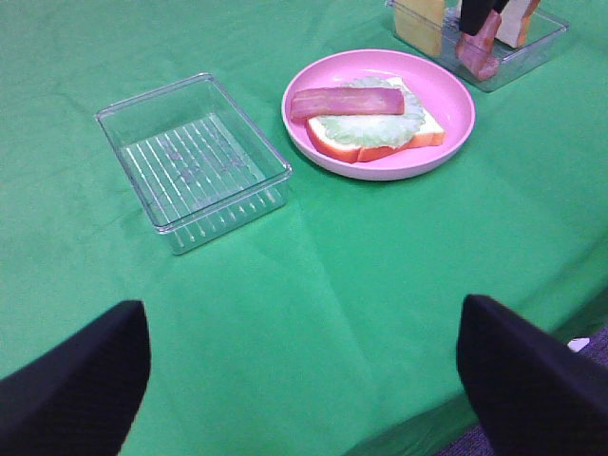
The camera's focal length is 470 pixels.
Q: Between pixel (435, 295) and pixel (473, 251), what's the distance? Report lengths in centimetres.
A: approx. 6.2 centimetres
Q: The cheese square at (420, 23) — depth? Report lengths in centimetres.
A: approx. 61.0 centimetres
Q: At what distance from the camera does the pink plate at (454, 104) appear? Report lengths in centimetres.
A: approx. 53.7 centimetres
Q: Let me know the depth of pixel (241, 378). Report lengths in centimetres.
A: approx. 35.8 centimetres
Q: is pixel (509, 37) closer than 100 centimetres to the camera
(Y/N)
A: Y
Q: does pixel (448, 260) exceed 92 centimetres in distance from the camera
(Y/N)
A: N
